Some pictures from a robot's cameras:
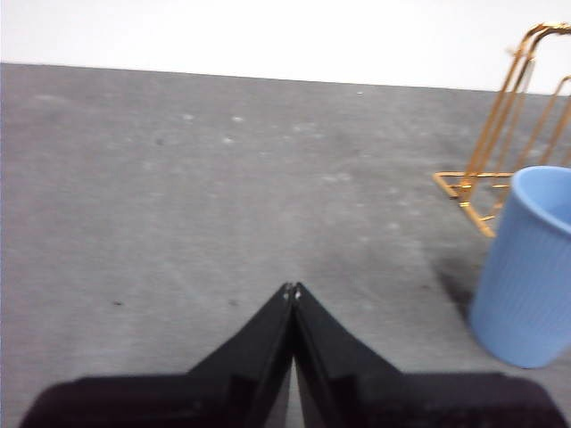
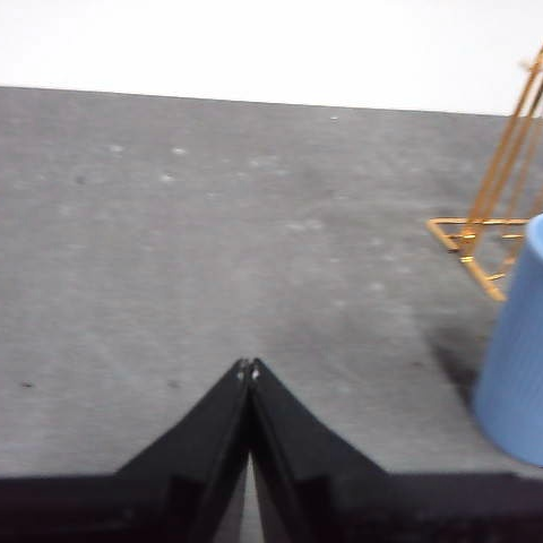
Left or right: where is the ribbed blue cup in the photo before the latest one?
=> right
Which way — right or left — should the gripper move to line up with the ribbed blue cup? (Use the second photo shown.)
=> right
